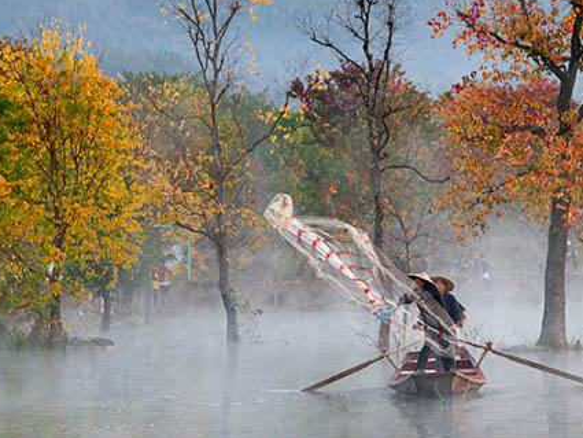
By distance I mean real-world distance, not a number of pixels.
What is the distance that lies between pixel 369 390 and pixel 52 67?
75.0ft

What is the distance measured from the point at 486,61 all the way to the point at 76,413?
21.5m

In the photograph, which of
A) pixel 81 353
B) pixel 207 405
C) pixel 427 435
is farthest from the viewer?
pixel 81 353

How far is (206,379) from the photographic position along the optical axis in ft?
163

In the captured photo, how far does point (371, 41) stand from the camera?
199ft

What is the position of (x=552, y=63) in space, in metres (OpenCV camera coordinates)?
(8.81, -5.25, 53.21)

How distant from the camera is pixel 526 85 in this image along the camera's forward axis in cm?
5401

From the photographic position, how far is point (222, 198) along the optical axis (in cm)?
6487

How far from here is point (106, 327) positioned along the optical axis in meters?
72.4

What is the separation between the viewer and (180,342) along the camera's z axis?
6822 centimetres

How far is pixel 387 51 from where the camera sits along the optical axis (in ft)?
192

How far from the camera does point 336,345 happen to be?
214 feet

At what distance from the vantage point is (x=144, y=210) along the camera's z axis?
66.6m

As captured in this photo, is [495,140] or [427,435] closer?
[427,435]

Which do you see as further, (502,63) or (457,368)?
(502,63)

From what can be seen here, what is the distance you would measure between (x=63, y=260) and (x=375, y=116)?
1364 centimetres

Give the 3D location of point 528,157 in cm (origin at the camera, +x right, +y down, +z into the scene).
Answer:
(787, -206, 5229)

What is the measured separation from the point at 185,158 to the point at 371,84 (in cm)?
1282

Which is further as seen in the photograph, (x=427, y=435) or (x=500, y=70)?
(x=500, y=70)

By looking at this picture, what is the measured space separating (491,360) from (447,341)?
14951 millimetres

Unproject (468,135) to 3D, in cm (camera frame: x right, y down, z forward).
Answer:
(598, -284, 5319)

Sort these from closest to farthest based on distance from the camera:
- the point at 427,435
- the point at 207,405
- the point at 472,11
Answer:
the point at 427,435 → the point at 207,405 → the point at 472,11

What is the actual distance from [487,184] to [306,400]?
560 inches
